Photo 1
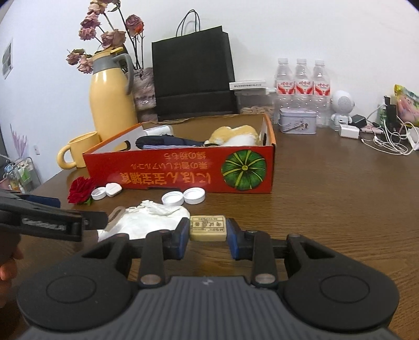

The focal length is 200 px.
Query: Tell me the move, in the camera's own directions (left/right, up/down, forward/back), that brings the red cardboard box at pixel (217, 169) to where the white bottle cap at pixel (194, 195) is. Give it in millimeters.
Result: left by 32 millimeters, down by 36 millimeters, forward by 8 millimeters
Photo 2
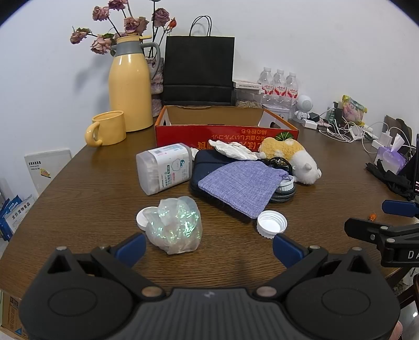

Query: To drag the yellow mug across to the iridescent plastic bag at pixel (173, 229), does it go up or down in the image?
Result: down
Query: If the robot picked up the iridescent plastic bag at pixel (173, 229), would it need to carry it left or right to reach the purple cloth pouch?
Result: right
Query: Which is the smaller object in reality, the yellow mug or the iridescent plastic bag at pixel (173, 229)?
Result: the iridescent plastic bag
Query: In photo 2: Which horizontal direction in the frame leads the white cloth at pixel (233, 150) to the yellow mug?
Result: left
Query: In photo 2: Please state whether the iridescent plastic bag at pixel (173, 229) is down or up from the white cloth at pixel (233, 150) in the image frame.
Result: down
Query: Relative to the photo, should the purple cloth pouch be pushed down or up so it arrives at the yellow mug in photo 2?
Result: up
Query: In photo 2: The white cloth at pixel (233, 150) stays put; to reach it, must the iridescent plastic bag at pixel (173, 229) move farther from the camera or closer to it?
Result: farther
